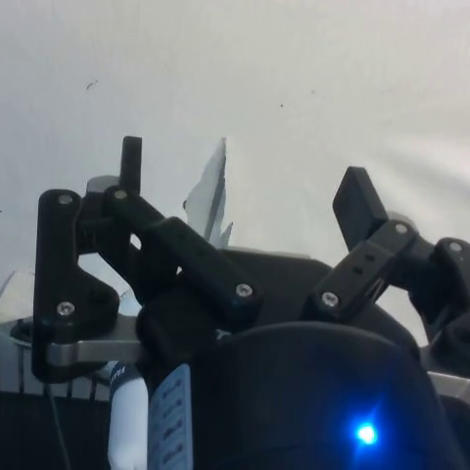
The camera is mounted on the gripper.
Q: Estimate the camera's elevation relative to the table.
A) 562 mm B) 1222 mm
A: A
